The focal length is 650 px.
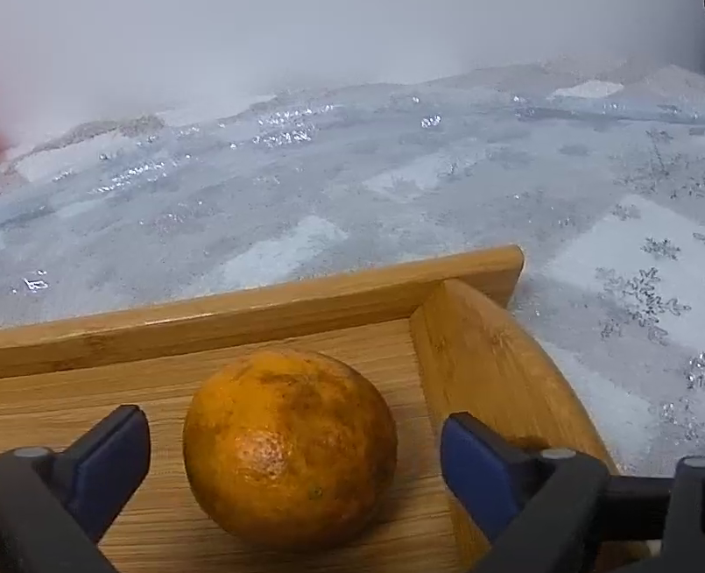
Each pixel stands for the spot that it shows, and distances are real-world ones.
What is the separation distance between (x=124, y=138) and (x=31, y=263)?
21.7 cm

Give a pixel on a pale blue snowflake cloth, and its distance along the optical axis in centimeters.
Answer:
(700, 246), 26.3 centimeters

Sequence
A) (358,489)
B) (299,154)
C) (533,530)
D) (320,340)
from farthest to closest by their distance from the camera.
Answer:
(299,154), (320,340), (358,489), (533,530)

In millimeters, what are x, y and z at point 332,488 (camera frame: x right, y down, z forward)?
(-4, 45, 141)

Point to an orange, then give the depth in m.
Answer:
(290,448), 0.141 m

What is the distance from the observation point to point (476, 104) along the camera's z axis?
0.422 metres

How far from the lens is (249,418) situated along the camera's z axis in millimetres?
146

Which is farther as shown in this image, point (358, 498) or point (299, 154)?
point (299, 154)

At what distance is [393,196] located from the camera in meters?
0.333

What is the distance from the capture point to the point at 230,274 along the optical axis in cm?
29.6

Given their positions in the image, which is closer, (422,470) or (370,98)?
(422,470)

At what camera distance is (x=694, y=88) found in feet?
1.456

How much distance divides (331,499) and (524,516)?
0.070 metres

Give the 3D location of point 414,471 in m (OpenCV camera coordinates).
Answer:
(0.018, 0.053, 0.183)

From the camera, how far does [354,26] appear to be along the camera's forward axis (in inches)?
21.07

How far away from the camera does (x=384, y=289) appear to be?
22.7 centimetres

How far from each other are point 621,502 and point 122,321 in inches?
7.50

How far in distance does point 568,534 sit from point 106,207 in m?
0.358

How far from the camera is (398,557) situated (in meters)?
0.162
